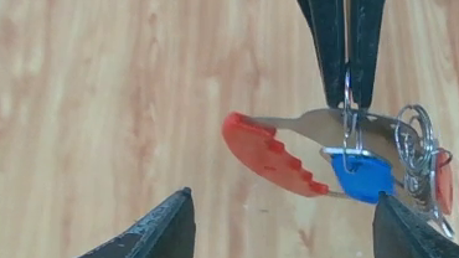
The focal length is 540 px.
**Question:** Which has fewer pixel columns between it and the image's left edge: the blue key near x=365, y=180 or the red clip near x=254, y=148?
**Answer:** the red clip

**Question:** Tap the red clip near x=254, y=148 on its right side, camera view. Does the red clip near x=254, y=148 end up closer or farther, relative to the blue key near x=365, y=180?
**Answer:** farther

